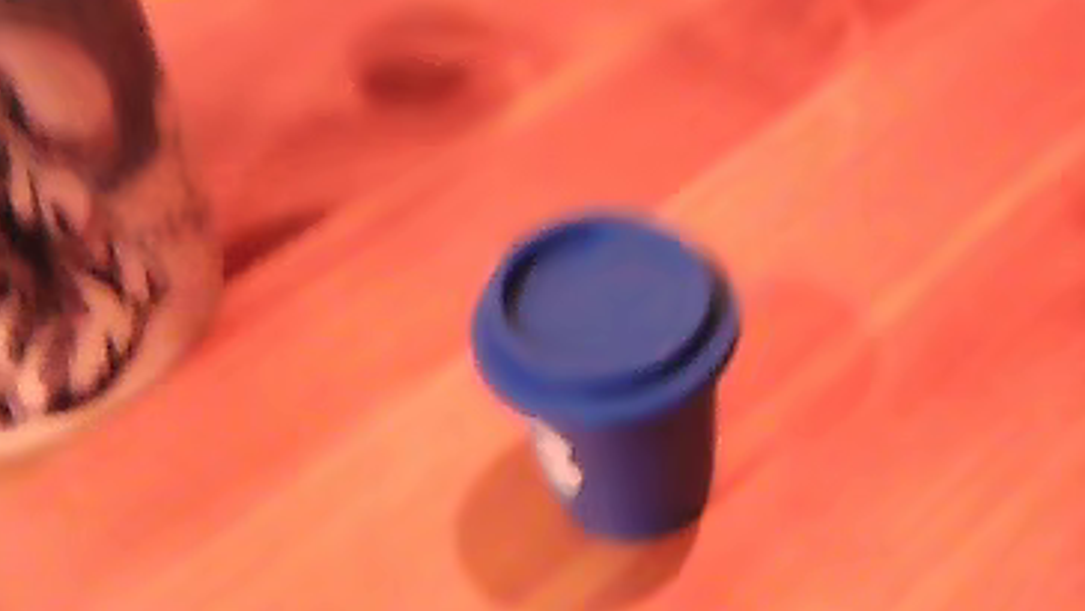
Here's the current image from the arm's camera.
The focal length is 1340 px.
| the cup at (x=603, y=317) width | 3.1 cm |
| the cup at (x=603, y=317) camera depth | 17.6 cm |
